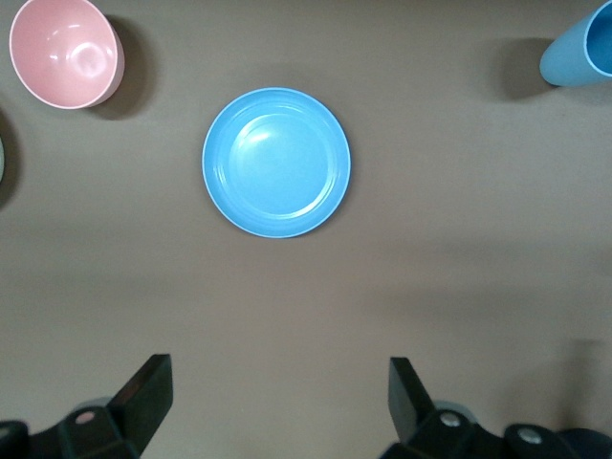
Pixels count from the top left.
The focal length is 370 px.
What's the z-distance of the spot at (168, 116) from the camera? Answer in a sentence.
Seen from the camera, the spot at (168, 116) lies at a depth of 51.4 cm.

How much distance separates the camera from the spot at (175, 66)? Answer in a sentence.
In this image, the depth of the spot at (175, 66) is roughly 50.1 cm.

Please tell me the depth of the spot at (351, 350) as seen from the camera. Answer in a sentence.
Looking through the camera, the spot at (351, 350) is about 56.6 cm away.

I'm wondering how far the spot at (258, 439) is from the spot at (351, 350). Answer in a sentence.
The Euclidean distance from the spot at (351, 350) to the spot at (258, 439) measures 22.1 cm.

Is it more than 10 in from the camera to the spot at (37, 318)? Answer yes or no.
Yes

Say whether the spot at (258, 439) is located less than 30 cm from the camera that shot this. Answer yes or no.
No

